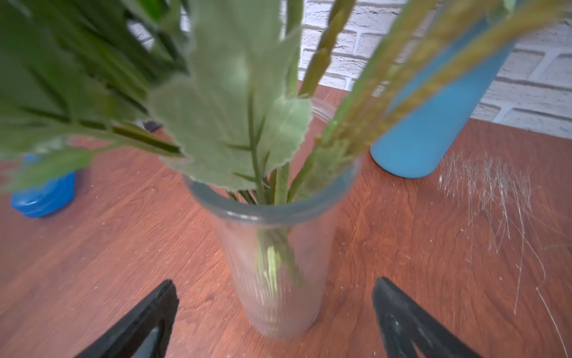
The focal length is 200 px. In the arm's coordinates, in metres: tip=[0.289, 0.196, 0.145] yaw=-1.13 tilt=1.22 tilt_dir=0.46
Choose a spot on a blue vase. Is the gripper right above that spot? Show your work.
Blue vase: pixel (412, 147)
Where the gripper would land: (278, 330)
Gap right in the image ≈ 0.188 m
Gap up in the image ≈ 0.185 m
Image right, in the arm's axes = (cos(yaw), sin(yaw)) = (cos(-1.13), sin(-1.13)) = (0.427, -0.904)
Image up, in the arm's axes = (-sin(yaw), cos(yaw)) = (0.904, 0.427)
Move = gap right * image right + gap up * image up = 0.188 * (0.427, -0.904) + 0.185 * (0.904, 0.427) = (0.248, -0.091) m
Target = tip + move = (0.289, 0.196) + (0.248, -0.091) = (0.537, 0.105) m
Distance to move = sqrt(0.248^2 + (-0.091)^2) = 0.264 m
Lined up (within 0.02 m)? 0.264 >= 0.02, so no
